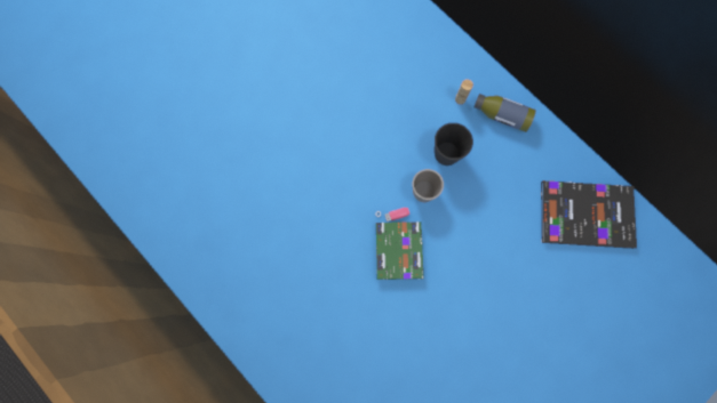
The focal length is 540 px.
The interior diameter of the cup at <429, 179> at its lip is 5.1cm.
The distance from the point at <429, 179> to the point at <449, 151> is 7.5cm.
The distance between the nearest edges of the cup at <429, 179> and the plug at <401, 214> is 2.4cm.
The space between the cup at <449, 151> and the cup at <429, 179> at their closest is 2.7cm.
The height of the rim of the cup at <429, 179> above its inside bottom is 6.3cm.
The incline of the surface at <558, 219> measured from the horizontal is 0°.
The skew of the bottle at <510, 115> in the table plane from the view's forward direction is 63°.
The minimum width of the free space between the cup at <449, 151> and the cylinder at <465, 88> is 7.2cm.
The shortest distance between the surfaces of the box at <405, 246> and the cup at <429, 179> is 3.8cm.
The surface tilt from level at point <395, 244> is 0°.
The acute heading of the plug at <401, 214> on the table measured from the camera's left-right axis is 17°.
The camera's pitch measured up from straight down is 10°.
